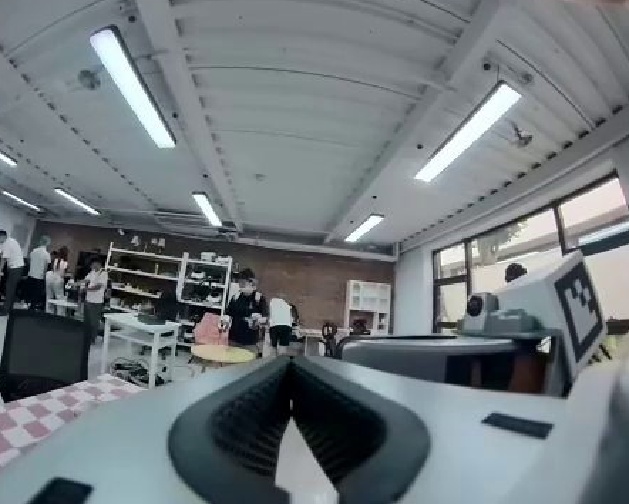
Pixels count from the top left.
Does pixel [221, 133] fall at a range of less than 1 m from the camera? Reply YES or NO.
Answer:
NO.
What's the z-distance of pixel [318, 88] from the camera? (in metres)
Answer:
1.51 m.
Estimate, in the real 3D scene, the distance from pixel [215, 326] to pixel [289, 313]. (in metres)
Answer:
1.41 m.
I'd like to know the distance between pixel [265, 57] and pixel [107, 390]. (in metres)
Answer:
2.18 m.
